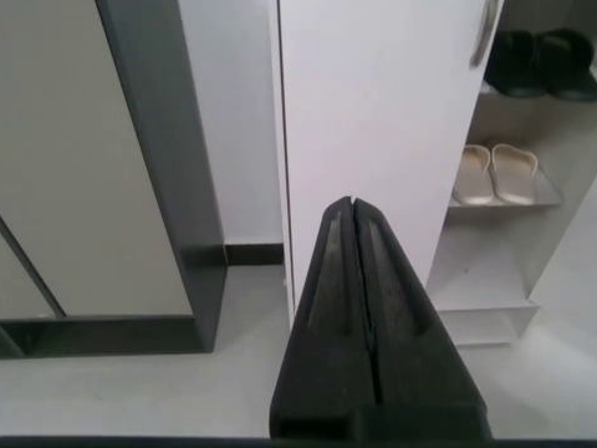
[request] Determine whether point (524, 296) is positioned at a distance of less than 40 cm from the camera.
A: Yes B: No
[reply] B
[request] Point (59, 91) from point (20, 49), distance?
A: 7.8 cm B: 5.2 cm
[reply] B
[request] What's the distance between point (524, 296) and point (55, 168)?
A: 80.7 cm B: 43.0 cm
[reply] A
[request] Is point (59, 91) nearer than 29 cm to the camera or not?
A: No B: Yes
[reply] A
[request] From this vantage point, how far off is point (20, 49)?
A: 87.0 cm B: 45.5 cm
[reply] B
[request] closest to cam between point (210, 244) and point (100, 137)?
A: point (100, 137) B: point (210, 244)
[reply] A
